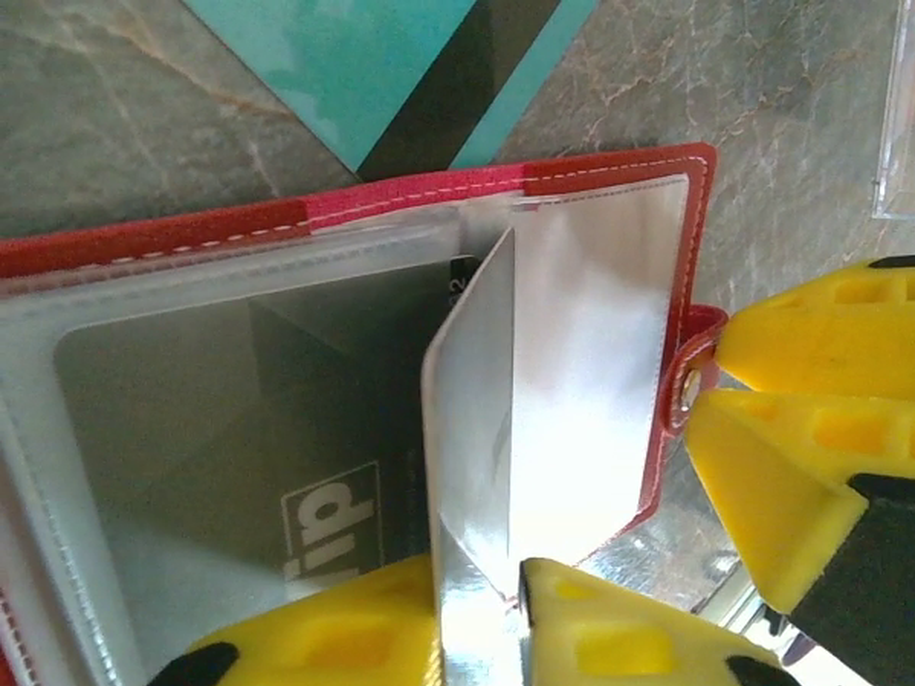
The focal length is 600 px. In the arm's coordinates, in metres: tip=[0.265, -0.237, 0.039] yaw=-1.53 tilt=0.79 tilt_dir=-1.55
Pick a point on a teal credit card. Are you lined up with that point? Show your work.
Teal credit card: pixel (419, 84)
Going straight down, the gripper lands at: (399, 522)
Offset right in the picture ≈ 0.013 m
Offset up in the picture ≈ 0.072 m
Picture right, in the arm's axes = (cos(yaw), sin(yaw)) = (cos(-1.53), sin(-1.53)) = (0.041, -0.999)
Picture up, in the arm's axes = (-sin(yaw), cos(yaw)) = (0.999, 0.041)
Move = offset right · picture right + offset up · picture up = 0.013 · (0.041, -0.999) + 0.072 · (0.999, 0.041) = (0.072, -0.010) m
Goal = tip + move = (0.265, -0.237) + (0.072, -0.010) = (0.337, -0.247) m
Distance to move = √(0.072² + (-0.010)²) = 0.073 m
Lined up (within 0.02 m)? 0.073 ≥ 0.02, so no
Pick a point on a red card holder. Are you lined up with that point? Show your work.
Red card holder: pixel (58, 634)
Going straight down, the gripper lands at: (399, 522)
Offset right in the picture ≈ -0.051 m
Offset up in the picture ≈ 0.010 m (as if seen from straight overhead; perspective puts the point's pixel below the landing spot)
Picture right, in the arm's axes = (cos(yaw), sin(yaw)) = (cos(-1.53), sin(-1.53)) = (0.041, -0.999)
Picture up, in the arm's axes = (-sin(yaw), cos(yaw)) = (0.999, 0.041)
Move = offset right · picture right + offset up · picture up = -0.051 · (0.041, -0.999) + 0.010 · (0.999, 0.041) = (0.008, 0.051) m
Goal = tip + move = (0.265, -0.237) + (0.008, 0.051) = (0.273, -0.186) m
Distance to move = √(0.008² + 0.051²) = 0.052 m
Lined up (within 0.02 m)? 0.052 ≥ 0.02, so no
